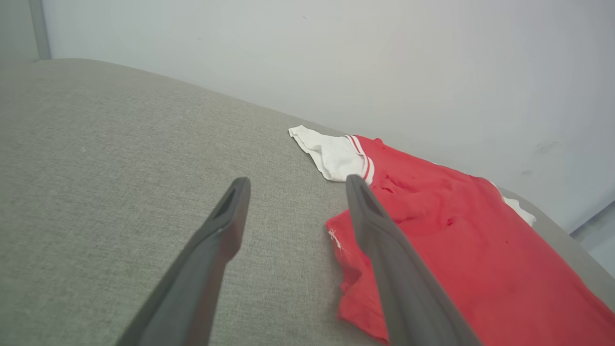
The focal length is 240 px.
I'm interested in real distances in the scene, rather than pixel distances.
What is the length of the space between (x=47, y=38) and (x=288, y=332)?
0.798 meters

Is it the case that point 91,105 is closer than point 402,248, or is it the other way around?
point 402,248

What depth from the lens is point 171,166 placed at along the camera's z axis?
0.232 m

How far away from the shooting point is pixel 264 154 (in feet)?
0.992

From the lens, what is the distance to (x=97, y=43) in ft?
1.717

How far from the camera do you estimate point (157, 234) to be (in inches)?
7.00

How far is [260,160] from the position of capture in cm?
28.9

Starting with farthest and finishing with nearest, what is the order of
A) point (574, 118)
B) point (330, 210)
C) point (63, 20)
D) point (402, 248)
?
point (574, 118) → point (63, 20) → point (330, 210) → point (402, 248)

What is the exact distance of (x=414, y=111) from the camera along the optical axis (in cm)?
63.3

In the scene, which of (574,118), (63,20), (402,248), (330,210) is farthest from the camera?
(574,118)

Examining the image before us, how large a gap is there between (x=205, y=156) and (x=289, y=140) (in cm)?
13.2

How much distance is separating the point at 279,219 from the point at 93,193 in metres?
0.149

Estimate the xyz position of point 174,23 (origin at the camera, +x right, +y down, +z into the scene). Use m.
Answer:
(-0.289, -0.324, 0.506)

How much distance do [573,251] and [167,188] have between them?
25.44 inches

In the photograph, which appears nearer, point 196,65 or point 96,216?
point 96,216

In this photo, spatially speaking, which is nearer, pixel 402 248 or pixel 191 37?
pixel 402 248

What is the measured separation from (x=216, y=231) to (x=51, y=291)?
0.143 metres

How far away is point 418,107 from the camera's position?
2.050ft

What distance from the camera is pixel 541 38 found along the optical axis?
534 mm

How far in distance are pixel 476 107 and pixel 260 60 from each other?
57.5 centimetres

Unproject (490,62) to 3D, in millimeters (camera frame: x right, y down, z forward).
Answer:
(448, -271, 564)

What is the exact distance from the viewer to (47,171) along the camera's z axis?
7.21 inches

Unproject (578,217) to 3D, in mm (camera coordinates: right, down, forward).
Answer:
(1096, 183, 917)
